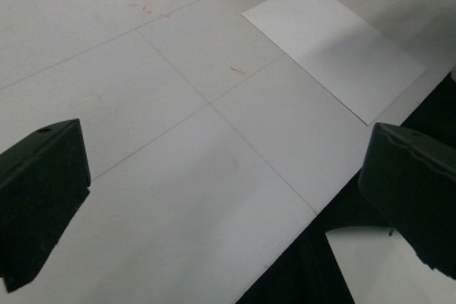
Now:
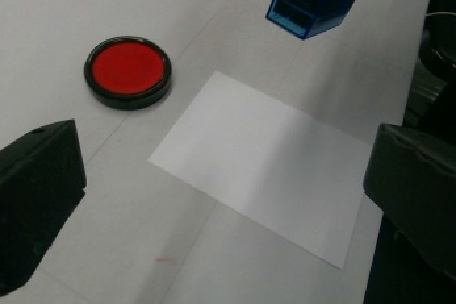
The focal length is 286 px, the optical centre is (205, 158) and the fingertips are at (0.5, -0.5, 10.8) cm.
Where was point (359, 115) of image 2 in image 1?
[418, 43]
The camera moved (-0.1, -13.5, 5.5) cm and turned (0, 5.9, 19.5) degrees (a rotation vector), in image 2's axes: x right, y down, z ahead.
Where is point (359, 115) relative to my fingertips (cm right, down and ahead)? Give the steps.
Match in image 1: (418, 43)
Lens distortion: small
With the camera's turn undone = (418, 43) rotated by (0, -5.9, -19.5) degrees = (330, -6)
Parallax in y = -6 - 115 = -121 px
Pixels from centre = -6 - 158 = -164 px
Depth = (focal length · move down - pixels from centre · move ahead) / parallax = (286 · (-13.5) - (-164) · 5.5) / (-121) = (-3861 - (-902)) / (-121) = -2959 / (-121) = 24.5 cm
Right of the camera = (x - centre x) · depth / focal length = (359 - 205) · 24.5 / 286 = 13.2 cm
Down from the camera = (y - centre y) · depth / focal length = (115 - 158) · 24.5 / 286 = -3.7 cm
From the fingertips = (right, down, depth) - fingertips = (13.2, -3.7, 24.5) - (0.5, -0.5, 10.8) = (12.7, -3.2, 13.7) cm
If I closed now, would that point be between the fingertips? no
